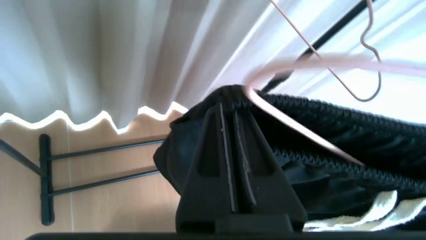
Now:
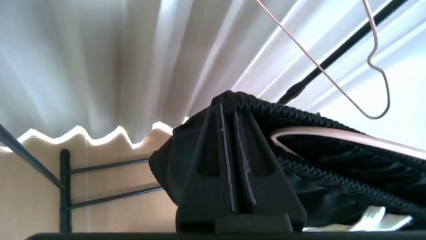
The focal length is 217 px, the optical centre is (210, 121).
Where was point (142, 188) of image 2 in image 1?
[128, 173]
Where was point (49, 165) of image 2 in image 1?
[27, 151]
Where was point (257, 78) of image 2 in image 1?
[247, 61]
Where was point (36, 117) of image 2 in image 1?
[10, 101]
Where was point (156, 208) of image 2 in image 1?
[143, 194]
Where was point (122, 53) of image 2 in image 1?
[101, 31]
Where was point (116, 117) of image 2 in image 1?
[99, 101]
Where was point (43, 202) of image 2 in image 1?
[23, 189]
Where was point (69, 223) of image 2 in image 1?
[51, 210]
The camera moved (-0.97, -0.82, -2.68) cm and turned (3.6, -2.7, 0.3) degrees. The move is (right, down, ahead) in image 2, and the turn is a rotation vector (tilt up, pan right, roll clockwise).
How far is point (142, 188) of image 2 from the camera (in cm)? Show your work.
In image 1: (128, 173)
Lens distortion: small
Corrected for the turn = (128, 173) rotated by (-3.6, 2.7, -0.3) degrees = (139, 187)
Shift in x = 139 - 142 = -3 px, too small to triangulate
Depth ≈ 122.7 cm
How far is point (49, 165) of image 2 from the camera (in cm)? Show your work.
In image 1: (27, 151)
Lens distortion: small
Corrected for the turn = (27, 151) rotated by (-3.6, 2.7, -0.3) degrees = (42, 165)
Shift in x = 42 - 49 = -7 px, too small to triangulate
Depth ≈ 112.2 cm
